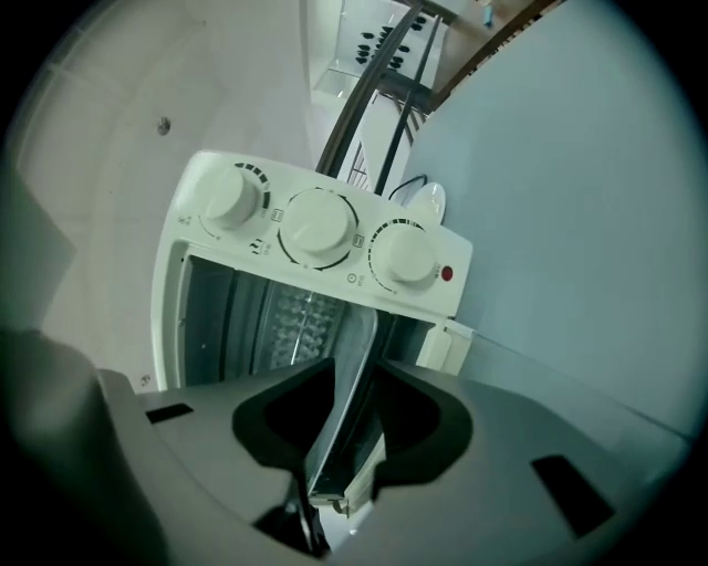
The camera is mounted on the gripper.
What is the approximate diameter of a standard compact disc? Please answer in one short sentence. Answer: A standard compact disc is approximately 12 centimetres in diameter.
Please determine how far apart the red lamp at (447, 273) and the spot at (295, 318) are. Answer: I'd say 12.5 inches.
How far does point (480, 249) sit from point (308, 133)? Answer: Straight line: 168.3 inches.
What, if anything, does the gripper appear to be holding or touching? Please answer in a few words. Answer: The edge of the appliance's door
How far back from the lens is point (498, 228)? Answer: 5.1 inches.
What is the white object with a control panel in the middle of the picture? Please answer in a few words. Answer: A white toaster oven
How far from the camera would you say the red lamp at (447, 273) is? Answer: About 4.9 inches.
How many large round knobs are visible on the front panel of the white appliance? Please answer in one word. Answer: Three
